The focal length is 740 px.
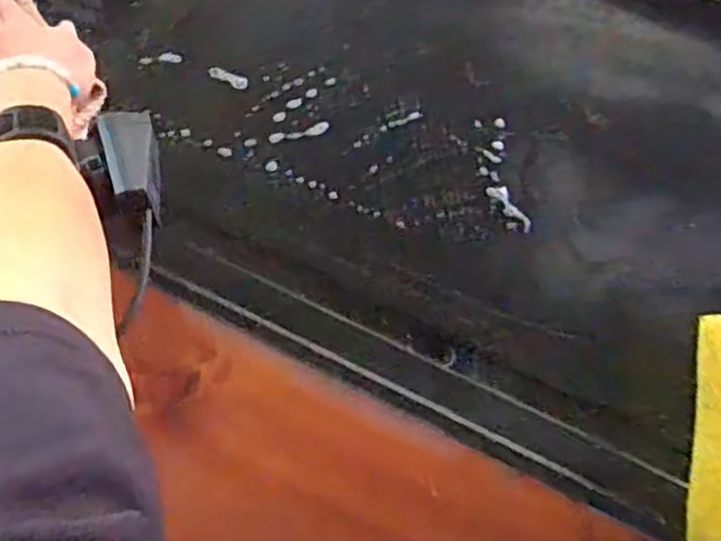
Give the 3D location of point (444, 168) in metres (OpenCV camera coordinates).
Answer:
(0.053, -0.071, 0.532)

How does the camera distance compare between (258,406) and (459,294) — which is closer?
(258,406)

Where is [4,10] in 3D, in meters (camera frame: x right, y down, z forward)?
(-0.264, -0.193, 0.506)

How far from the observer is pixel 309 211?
19.88 inches

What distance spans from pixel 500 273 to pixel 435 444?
12.5cm

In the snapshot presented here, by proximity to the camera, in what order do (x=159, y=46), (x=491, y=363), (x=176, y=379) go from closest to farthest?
(x=176, y=379)
(x=491, y=363)
(x=159, y=46)

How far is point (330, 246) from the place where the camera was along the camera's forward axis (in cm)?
50.0

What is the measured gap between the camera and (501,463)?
1.453 feet

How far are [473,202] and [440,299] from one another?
2.85 inches

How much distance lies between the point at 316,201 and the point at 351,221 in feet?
0.09

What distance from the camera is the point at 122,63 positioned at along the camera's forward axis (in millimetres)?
524

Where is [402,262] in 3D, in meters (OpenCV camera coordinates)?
(0.023, -0.006, 0.503)

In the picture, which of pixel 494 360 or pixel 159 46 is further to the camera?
pixel 159 46

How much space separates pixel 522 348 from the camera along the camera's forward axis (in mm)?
492

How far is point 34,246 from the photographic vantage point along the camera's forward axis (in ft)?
0.93

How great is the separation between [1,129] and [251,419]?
0.713ft

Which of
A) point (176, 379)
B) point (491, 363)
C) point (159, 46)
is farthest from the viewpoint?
point (159, 46)

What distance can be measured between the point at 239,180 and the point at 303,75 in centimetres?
9.7

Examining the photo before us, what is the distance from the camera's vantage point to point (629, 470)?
453mm

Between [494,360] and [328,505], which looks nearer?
[328,505]

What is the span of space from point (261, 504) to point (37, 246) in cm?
21.8

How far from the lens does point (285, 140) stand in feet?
1.70

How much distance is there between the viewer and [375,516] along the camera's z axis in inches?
17.11
